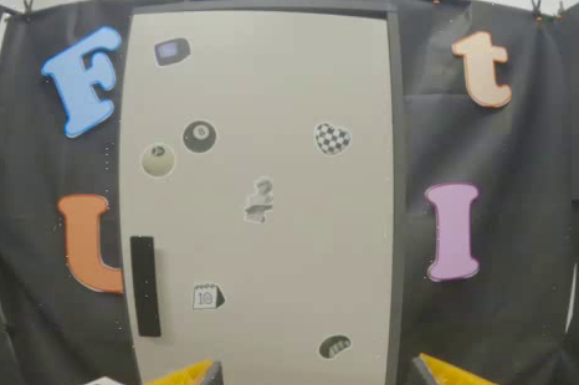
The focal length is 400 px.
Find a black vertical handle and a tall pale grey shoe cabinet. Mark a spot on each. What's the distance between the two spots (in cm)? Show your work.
Black vertical handle: pixel (144, 286), depth ≈ 49.5 cm
Tall pale grey shoe cabinet: pixel (262, 241), depth ≈ 51.9 cm
Difference across the image ≈ 17.3 cm
Depth difference = 51.9 − 49.5 = 2.4 cm
Total distance = √(difference across the image² + depth difference²) = √(17.3² + 2.4²) = 17.5 cm
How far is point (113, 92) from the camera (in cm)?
102.1
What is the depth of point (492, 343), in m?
1.089
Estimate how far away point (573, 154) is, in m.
1.035
